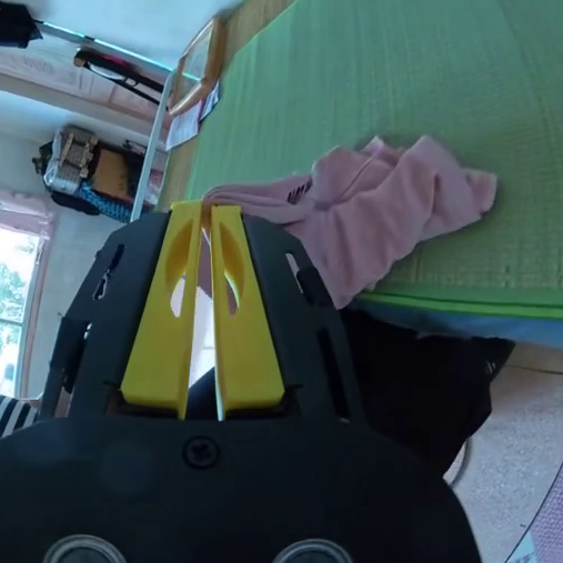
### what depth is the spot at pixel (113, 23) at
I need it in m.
1.026m

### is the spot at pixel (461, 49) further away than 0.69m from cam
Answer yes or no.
no

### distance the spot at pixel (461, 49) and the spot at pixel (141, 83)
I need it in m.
1.677m

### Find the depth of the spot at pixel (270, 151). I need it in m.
0.749m

